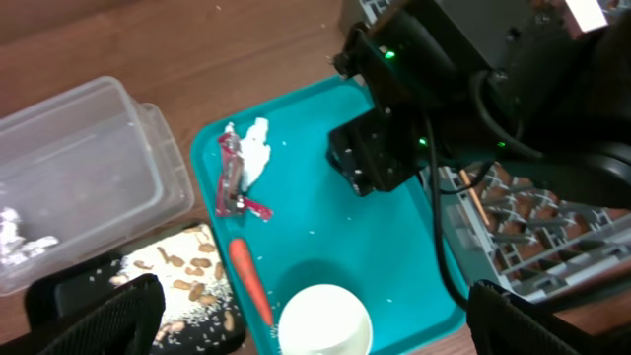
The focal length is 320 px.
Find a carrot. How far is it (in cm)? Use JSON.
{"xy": [250, 281], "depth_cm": 44.4}
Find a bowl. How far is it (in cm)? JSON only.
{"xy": [325, 320], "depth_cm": 41.9}
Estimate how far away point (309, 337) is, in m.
0.418
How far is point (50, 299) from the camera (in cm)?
45.5
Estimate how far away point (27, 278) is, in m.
0.437
